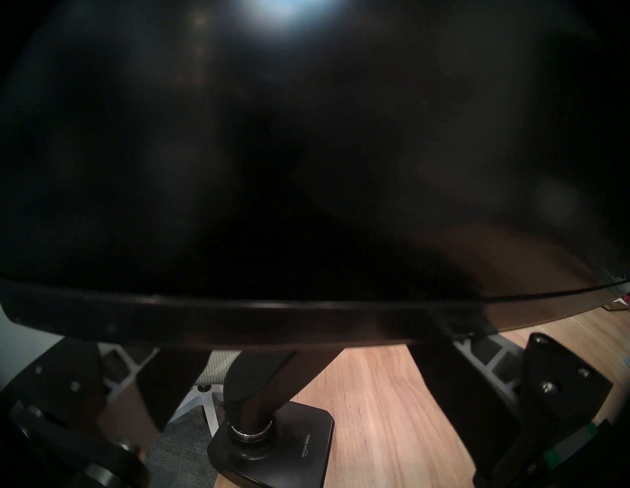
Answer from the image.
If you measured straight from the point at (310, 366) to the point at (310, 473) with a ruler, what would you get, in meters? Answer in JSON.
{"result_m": 0.097}
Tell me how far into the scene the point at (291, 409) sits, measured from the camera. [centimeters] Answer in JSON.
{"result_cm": 23.2}
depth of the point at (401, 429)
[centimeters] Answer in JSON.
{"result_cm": 23.9}
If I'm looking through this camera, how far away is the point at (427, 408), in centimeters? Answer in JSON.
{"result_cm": 26.7}
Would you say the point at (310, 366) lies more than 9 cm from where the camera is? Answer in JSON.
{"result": true}
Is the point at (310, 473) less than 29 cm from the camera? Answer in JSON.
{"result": true}
